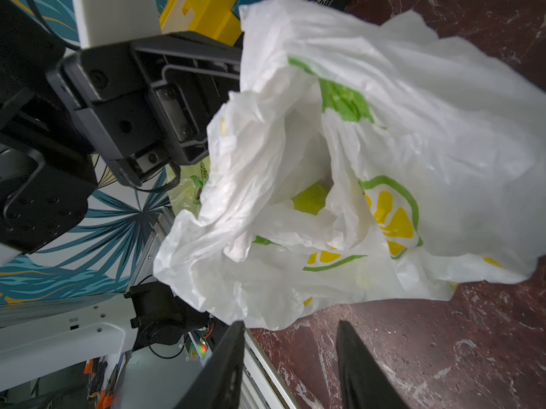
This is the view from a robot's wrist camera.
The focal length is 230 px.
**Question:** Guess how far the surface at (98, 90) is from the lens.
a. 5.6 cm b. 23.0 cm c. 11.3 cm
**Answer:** c

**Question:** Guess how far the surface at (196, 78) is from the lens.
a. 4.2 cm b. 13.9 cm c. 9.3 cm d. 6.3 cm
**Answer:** b

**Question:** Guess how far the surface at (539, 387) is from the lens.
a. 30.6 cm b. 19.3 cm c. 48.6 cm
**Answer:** b

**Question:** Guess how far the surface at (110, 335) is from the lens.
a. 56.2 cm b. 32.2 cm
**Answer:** b

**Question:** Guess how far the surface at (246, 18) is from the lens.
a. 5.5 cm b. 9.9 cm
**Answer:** b

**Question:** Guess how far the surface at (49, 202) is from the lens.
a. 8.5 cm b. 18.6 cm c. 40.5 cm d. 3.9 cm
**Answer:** b

